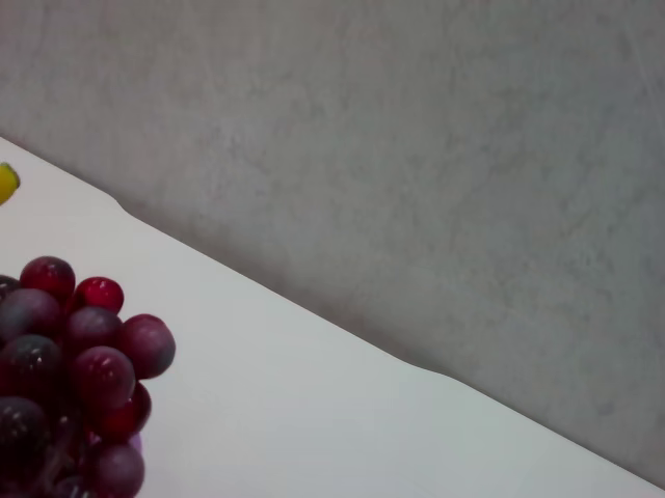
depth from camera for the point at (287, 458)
around 37.2 centimeters
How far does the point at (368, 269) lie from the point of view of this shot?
around 61.6 centimeters
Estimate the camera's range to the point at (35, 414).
around 17.4 centimeters
